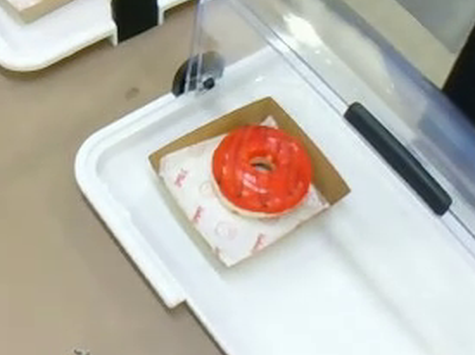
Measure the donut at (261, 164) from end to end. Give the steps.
Actual size: about 9.0 cm
Edges: (213, 171), (311, 171)
Size in the image = 311 - 213 = 98 px
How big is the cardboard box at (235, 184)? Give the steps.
Actual size: about 14.0 cm
Edges: (183, 216), (311, 140)
Size in the image = sqrt((311 - 183)^2 + (216 - 140)^2) = 149 px
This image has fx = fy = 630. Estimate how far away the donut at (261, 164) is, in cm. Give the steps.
Depth = focal length * actual size / size in the image = 630 * 9.0 / 98 = 57.9 cm
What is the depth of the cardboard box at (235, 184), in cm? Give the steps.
Depth = focal length * actual size / size in the image = 630 * 14.0 / 149 = 59.2 cm
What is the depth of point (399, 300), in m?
0.553
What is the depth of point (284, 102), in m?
0.632
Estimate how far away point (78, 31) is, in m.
0.630
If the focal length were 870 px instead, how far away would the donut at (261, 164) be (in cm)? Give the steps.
Depth = focal length * actual size / size in the image = 870 * 9.0 / 98 = 79.9 cm
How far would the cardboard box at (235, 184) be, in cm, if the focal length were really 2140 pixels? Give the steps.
Depth = focal length * actual size / size in the image = 2140 * 14.0 / 149 = 201.1 cm
